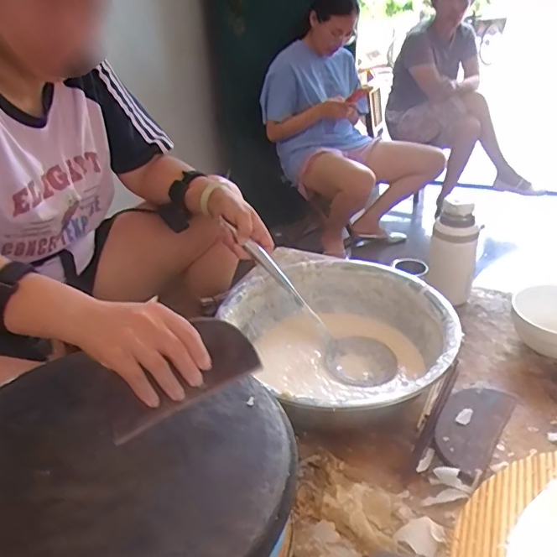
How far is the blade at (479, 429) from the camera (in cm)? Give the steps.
Opposite edges: (488, 388), (453, 467)
Physical size ≈ 12.1 cm
Size in pixels = √((488 − 453)² + (467 − 388)²) = 86 px
Focal length ≈ 510 px
Distance from the camera = focal length × physical size / size in pixels = 510 × 12.1 / 86 = 71.8 cm
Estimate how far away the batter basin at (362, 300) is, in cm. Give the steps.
Opposite edges: (216, 316), (458, 316)
Physical size ≈ 38.2 cm
Size in pixels = 458 − 216 = 242 px
Distance from the camera = focal length × physical size / size in pixels = 510 × 38.2 / 242 = 80.5 cm
